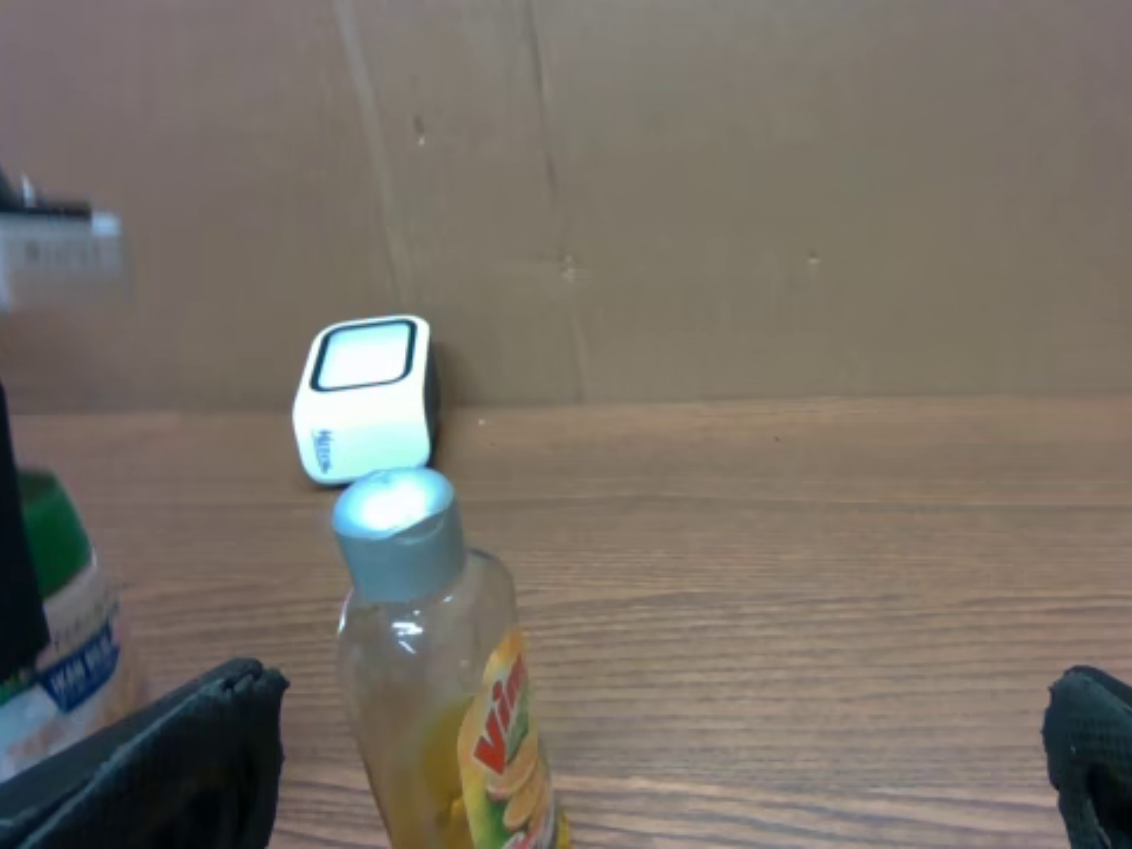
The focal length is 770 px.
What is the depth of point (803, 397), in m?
0.637
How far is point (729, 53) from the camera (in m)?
0.531
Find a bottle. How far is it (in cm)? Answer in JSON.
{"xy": [435, 682], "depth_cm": 20.2}
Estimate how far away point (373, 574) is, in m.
0.195
